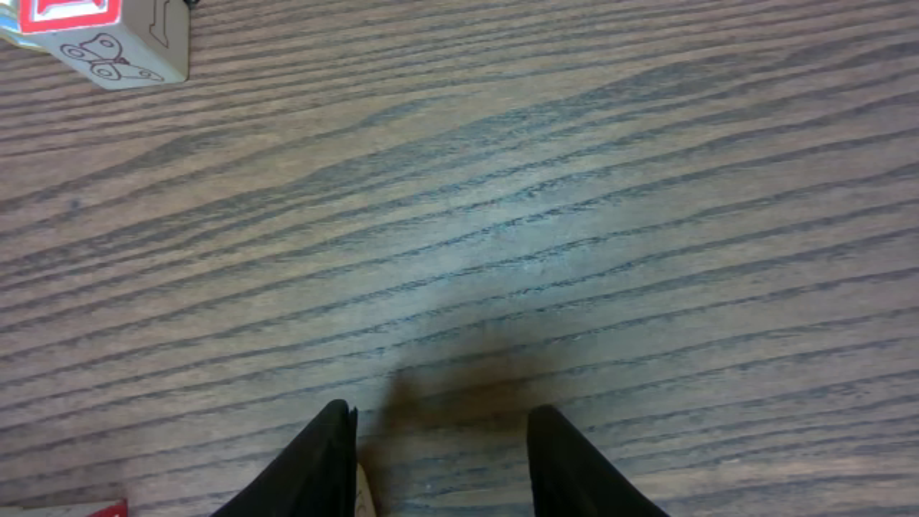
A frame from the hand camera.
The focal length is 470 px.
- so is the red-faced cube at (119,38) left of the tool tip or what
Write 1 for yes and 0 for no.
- 1
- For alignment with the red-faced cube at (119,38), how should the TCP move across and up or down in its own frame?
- left: 9.7 cm and up: 7.3 cm
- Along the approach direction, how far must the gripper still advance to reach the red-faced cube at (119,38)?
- ~7.5 cm
